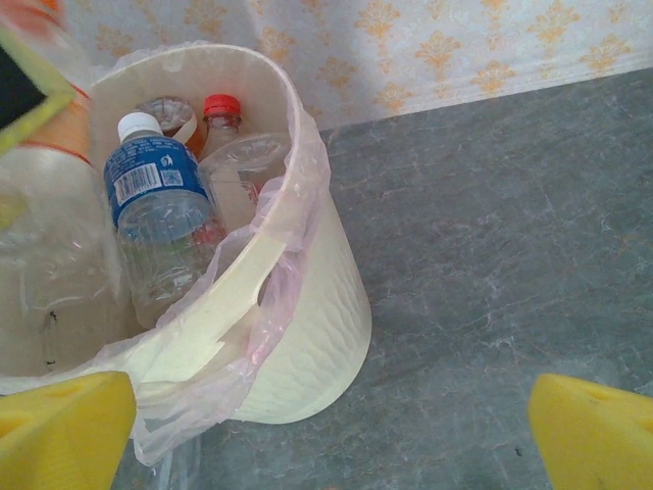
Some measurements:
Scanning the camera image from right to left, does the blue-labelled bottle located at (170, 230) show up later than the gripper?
yes
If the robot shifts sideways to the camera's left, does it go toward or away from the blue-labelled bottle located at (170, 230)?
toward
